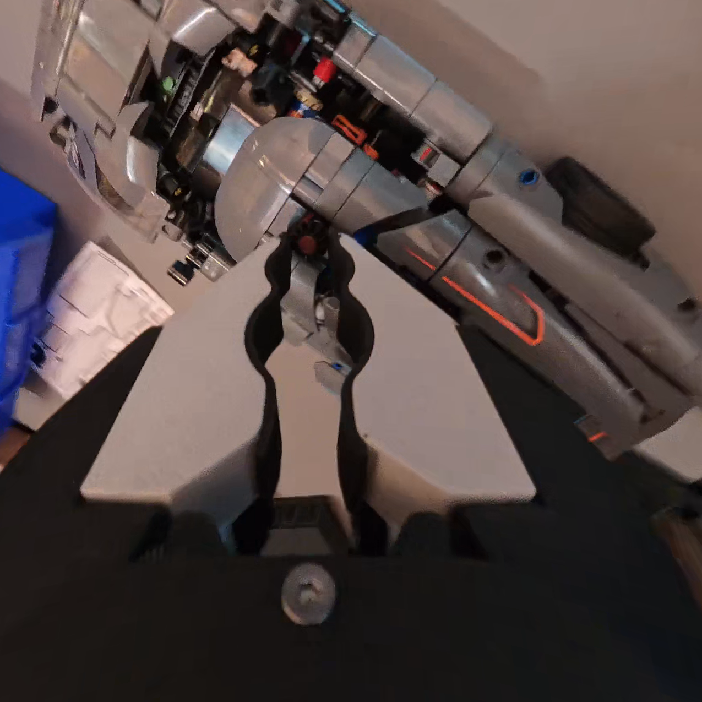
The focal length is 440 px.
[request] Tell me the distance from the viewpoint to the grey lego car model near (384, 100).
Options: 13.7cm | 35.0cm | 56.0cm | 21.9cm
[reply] 13.7cm
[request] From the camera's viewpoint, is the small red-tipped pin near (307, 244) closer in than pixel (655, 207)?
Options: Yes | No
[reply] Yes
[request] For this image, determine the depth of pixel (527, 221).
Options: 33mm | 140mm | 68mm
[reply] 140mm
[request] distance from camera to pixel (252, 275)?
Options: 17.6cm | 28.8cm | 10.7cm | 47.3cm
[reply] 10.7cm
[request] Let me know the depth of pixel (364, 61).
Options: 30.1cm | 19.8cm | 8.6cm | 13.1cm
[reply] 13.1cm
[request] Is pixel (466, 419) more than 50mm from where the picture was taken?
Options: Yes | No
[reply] Yes
